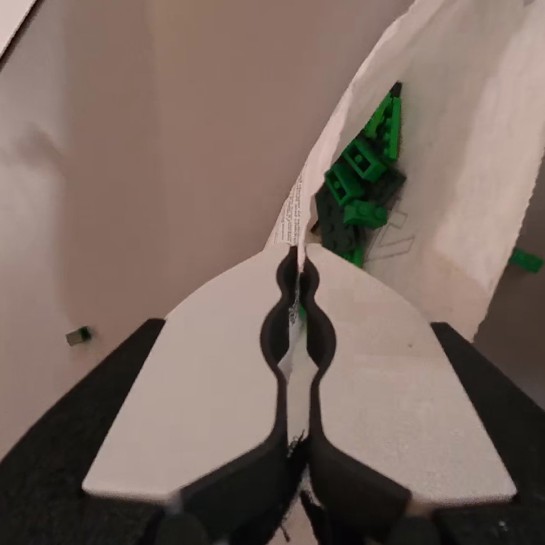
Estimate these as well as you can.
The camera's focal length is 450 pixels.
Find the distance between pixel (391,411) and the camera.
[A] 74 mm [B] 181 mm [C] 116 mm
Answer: [A]
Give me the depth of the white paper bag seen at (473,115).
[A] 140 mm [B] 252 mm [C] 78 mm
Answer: [A]
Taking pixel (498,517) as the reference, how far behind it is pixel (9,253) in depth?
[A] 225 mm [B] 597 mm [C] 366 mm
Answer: [A]
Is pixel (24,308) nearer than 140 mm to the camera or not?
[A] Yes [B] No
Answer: [B]
